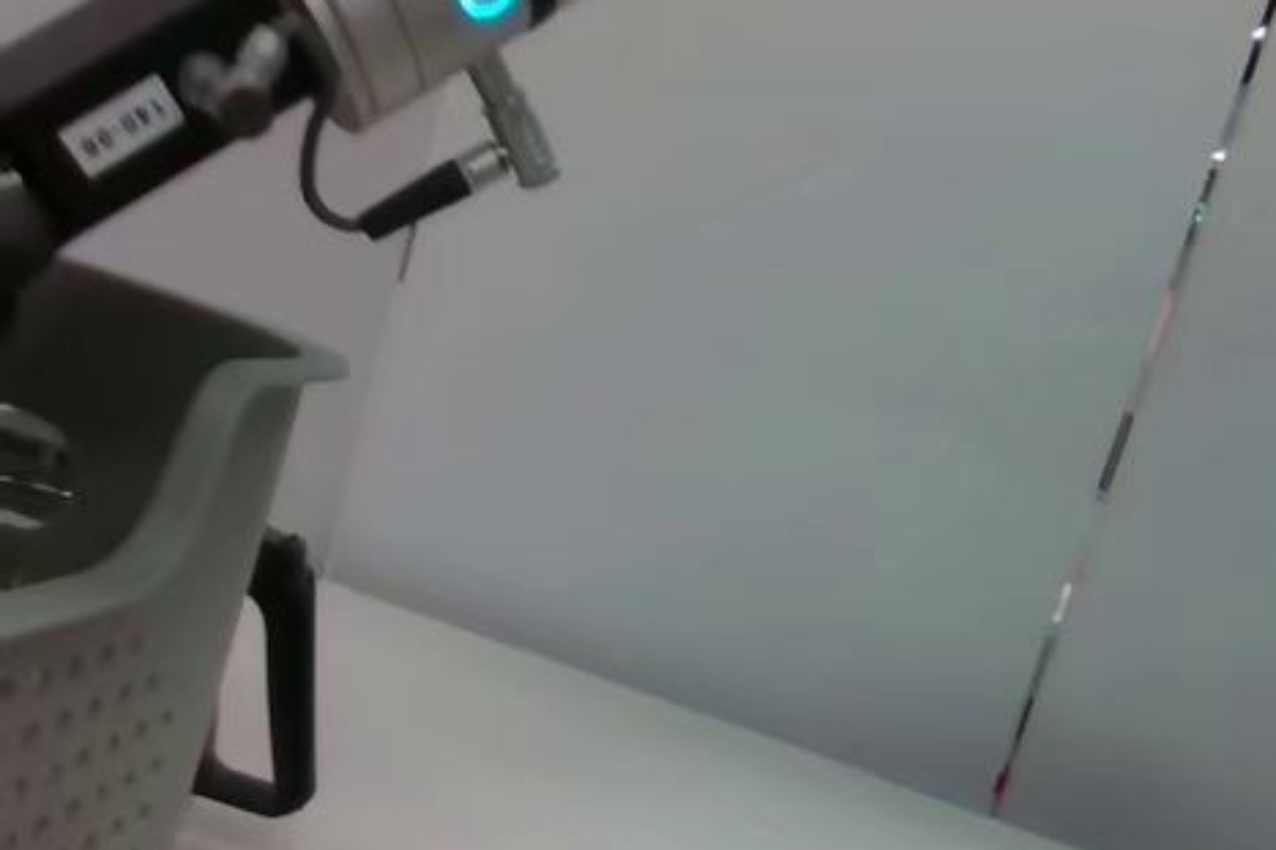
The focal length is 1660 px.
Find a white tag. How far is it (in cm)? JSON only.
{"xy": [129, 129], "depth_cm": 37.2}
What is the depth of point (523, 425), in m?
0.883
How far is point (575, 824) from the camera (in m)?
0.658
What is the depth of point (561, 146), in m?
0.855
